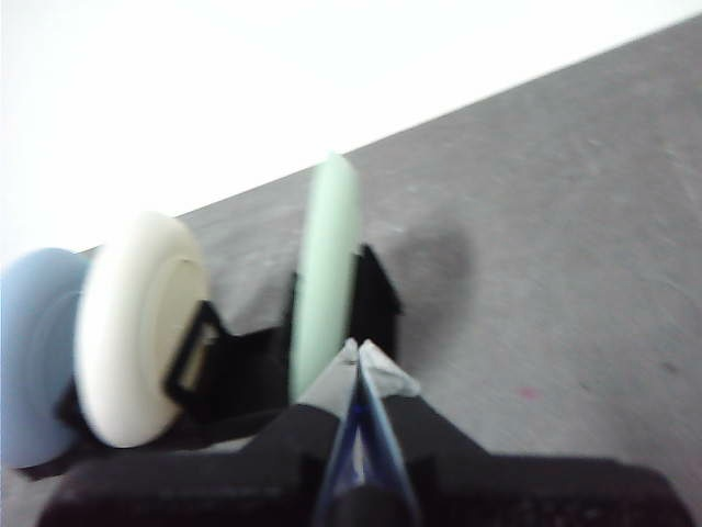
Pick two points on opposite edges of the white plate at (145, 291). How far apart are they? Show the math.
Physical size ≈ 17.8 cm
Opposite edges: (106, 443), (165, 216)
Size in the image = √((165 - 106)² + (443 - 216)²) = 235 px
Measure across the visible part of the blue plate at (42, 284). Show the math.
Physical size ≈ 19.3 cm
Opposite edges: (29, 466), (46, 249)
Size in the image = √((46 - 29)² + (466 - 249)²) = 218 px
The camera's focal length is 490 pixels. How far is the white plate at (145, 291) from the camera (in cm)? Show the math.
Depth = focal length · physical size / size in the image = 490 · 17.8 / 235 = 37.1 cm
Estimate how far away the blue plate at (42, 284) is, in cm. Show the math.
Depth = focal length · physical size / size in the image = 490 · 19.3 / 218 = 43.4 cm
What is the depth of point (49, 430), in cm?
43.9
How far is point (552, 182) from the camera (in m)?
0.514
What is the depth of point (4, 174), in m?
0.881
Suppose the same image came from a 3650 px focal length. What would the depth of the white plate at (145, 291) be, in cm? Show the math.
Depth = focal length · physical size / size in the image = 3650 · 17.8 / 235 = 276.5 cm
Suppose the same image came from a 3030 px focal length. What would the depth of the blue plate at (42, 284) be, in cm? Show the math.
Depth = focal length · physical size / size in the image = 3030 · 19.3 / 218 = 268.3 cm
